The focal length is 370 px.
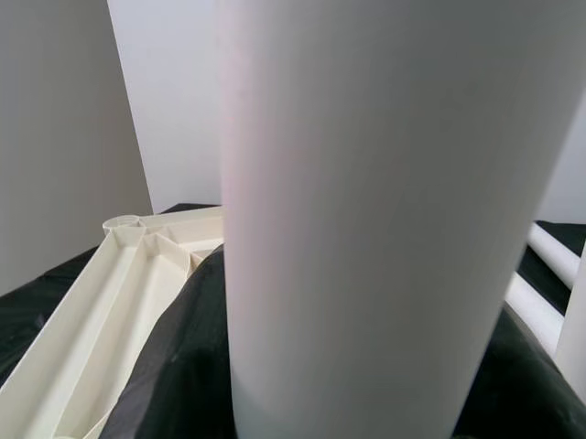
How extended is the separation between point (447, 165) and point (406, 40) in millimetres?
15

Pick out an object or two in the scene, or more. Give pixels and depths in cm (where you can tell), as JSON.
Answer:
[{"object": "spare legs", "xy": [555, 255]}, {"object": "wall", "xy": [56, 137]}, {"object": "tabletop", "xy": [127, 265]}, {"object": "leg", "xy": [385, 210], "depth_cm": 4.8}]

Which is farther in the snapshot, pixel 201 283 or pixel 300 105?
pixel 201 283

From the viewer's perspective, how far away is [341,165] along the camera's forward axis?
1.82 inches

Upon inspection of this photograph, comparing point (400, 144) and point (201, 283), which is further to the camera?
point (201, 283)

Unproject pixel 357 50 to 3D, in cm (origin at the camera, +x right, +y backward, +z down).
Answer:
(0.7, -4.2, -1.9)

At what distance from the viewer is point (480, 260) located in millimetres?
53

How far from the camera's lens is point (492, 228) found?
51mm

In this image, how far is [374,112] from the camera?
44 mm

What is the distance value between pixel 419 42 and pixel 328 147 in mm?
15

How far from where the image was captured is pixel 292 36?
0.043m

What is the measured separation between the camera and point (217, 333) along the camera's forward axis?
58 mm

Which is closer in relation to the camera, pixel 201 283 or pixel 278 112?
pixel 278 112

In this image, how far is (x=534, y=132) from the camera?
1.83 inches

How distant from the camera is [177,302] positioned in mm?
68

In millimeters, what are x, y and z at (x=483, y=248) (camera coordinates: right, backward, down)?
(27, -52, 5)
